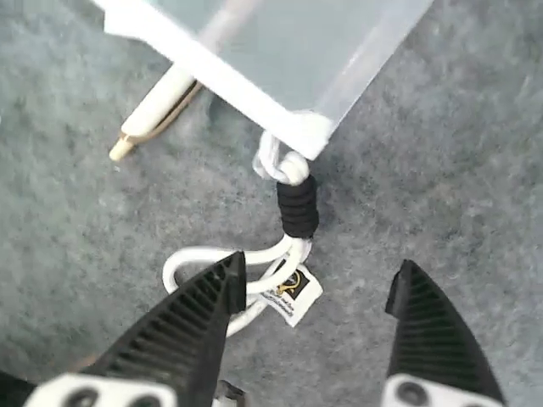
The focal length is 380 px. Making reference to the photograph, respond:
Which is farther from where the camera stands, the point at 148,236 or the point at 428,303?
the point at 148,236

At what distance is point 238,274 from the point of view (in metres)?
0.118

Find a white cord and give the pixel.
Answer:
(271, 255)

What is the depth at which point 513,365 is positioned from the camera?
0.208 metres

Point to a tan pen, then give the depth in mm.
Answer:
(157, 105), 161 mm

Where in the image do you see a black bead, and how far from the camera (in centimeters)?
[297, 208], 15.7 centimeters

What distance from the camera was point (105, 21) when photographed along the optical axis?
158 millimetres

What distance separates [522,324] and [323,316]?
0.347 ft

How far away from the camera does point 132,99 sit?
16.8 cm

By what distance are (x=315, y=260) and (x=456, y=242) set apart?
0.069 metres

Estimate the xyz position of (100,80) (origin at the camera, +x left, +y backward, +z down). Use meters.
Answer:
(0.077, -0.165, -0.053)

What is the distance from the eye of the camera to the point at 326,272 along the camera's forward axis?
18.8cm

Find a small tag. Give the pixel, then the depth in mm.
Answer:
(293, 292), 182 mm

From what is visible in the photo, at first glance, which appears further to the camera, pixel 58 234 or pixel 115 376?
pixel 58 234

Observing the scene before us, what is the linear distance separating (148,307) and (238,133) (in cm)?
9.7

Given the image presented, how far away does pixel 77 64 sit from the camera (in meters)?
0.164

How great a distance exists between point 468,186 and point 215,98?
0.405ft

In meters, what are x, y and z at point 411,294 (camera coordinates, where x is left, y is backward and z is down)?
(-0.037, -0.109, 0.026)

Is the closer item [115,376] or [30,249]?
[115,376]

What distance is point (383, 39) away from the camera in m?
0.165

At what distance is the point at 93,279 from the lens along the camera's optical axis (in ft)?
0.612
